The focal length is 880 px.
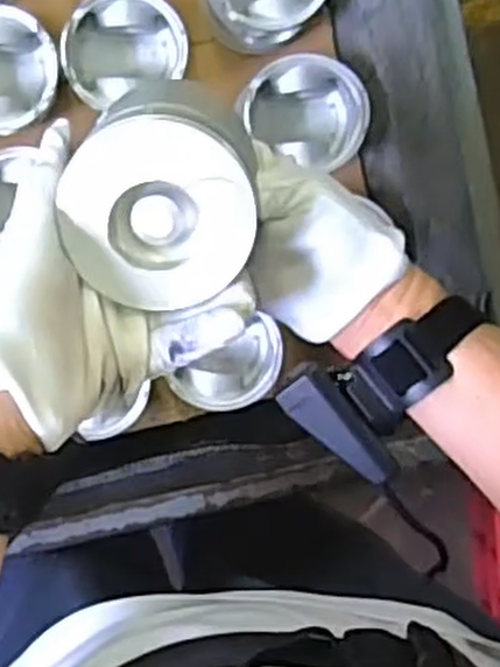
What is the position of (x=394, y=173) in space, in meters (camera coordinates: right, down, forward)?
(0.111, -0.127, 0.702)

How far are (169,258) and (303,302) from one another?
8.8cm

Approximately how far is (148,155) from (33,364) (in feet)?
0.356

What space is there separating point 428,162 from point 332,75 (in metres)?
0.107

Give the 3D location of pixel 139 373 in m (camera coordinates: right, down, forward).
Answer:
(-0.053, 0.019, 0.417)

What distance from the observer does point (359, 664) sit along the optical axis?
1.255 feet

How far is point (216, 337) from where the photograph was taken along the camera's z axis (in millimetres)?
406

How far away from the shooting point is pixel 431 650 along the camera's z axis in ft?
1.303

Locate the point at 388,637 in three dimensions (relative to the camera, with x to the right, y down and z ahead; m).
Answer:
(0.058, 0.131, 0.405)

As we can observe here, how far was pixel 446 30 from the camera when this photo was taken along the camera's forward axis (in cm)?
57.7

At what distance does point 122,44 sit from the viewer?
2.239 ft

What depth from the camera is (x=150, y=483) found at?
0.580 meters

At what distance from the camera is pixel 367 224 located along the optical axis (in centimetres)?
45.1

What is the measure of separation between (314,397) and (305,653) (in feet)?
0.420

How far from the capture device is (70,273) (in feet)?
1.319

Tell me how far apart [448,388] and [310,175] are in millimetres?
124

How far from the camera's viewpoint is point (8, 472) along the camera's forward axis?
0.360m
